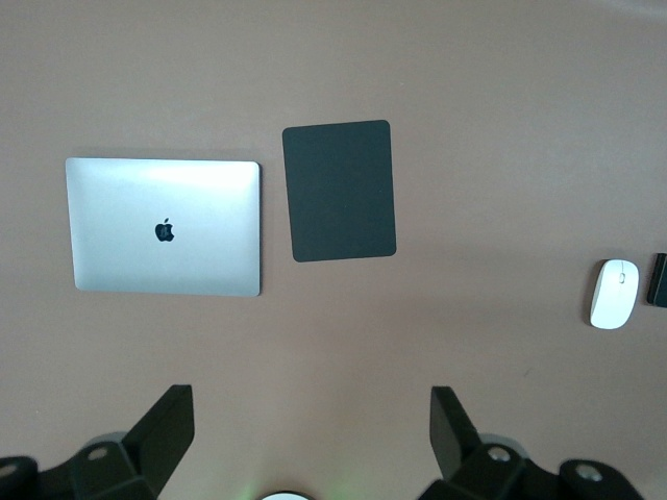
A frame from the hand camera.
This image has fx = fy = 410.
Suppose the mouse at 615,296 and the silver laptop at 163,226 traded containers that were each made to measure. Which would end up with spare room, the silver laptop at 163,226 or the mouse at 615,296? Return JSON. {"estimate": "the mouse"}
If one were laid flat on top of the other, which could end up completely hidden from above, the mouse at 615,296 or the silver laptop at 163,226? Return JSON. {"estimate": "the mouse"}
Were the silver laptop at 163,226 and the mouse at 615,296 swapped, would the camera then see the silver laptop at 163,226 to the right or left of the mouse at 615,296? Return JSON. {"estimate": "right"}
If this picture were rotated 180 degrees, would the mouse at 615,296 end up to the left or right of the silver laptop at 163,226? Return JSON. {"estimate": "left"}
